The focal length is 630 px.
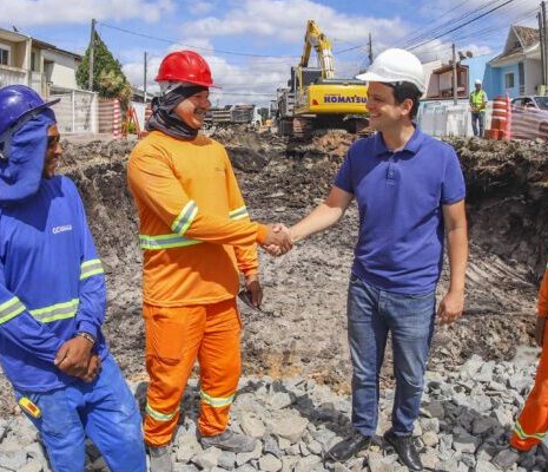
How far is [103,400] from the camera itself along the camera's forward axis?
9.28 ft

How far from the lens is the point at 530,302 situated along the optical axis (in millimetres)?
8043

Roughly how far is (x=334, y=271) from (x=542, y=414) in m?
5.31

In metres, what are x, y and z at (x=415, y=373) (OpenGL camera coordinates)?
(0.72, -0.70, -3.31)

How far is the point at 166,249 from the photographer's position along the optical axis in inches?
124

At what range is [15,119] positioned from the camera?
248 cm

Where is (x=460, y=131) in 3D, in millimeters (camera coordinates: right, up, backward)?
(5899, 3322, -20148)

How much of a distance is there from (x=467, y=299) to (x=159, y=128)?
5.73 meters

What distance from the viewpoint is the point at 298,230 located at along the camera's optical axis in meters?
3.47

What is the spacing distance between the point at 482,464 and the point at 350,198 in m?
1.58

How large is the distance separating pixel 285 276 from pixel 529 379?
4.16 m

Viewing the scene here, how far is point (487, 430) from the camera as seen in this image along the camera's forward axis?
388 centimetres

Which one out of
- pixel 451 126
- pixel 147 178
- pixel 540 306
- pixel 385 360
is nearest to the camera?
pixel 147 178

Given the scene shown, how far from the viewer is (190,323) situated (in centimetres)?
318

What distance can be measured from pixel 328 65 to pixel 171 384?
18.1 metres

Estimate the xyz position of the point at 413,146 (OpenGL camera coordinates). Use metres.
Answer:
(0.68, 0.44, -3.12)

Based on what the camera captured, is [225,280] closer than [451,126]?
Yes

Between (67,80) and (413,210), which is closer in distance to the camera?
(413,210)

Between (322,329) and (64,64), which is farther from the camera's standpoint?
(64,64)

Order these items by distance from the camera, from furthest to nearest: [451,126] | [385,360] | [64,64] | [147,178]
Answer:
[64,64], [451,126], [385,360], [147,178]

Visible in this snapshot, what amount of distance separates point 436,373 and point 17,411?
3098 millimetres

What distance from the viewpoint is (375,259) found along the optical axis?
322 cm

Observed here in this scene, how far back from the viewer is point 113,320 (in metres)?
6.75
